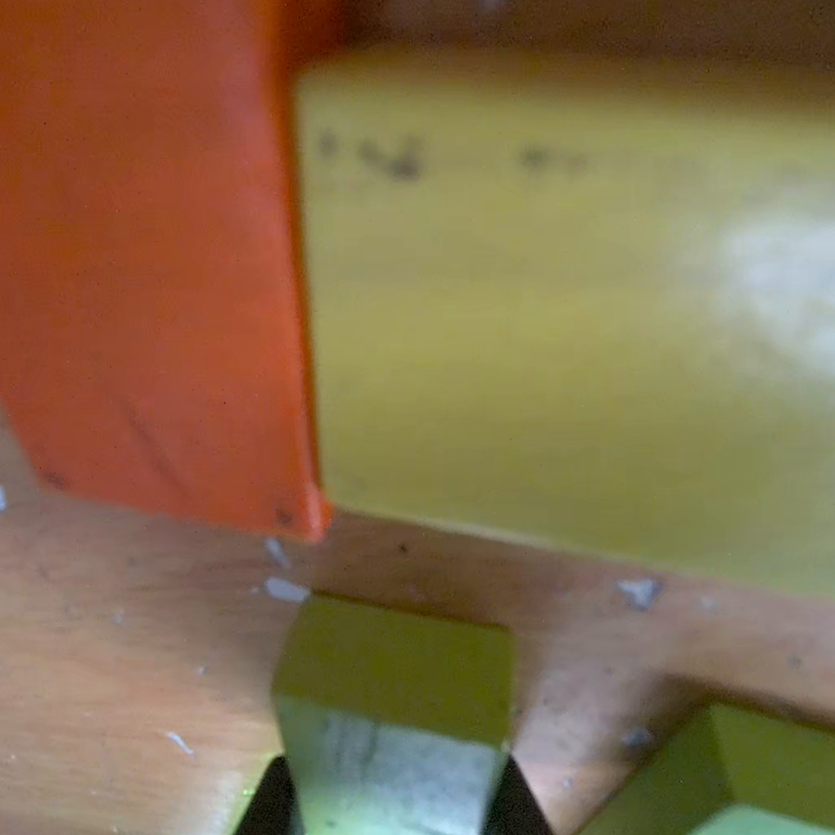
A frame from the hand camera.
### Is the small green block @ (394, 679) positioned less than 0.6 inches from the arm's fingertips?
No

